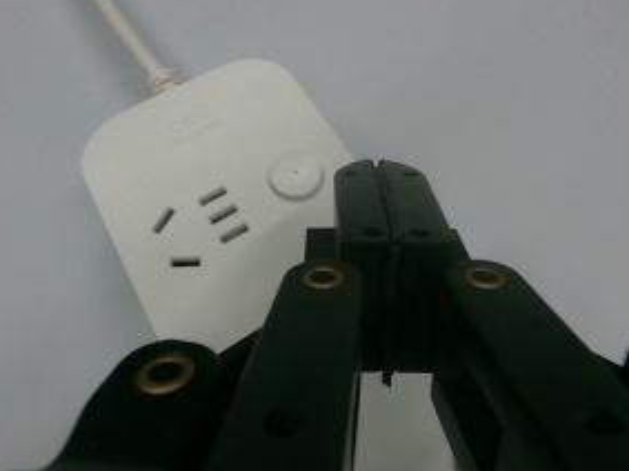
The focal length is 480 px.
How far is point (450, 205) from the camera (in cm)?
16.3
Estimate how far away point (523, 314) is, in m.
0.068
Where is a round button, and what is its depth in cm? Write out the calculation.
Location: (296, 176)
Edges: (270, 176), (323, 176)
Span in pixels = 323 - 270 = 53 px
True span ≈ 1.4 cm
Distance = focal length × true span / span in pixels = 480 × 1.4 / 53 = 12.7 cm
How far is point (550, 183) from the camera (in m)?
0.166
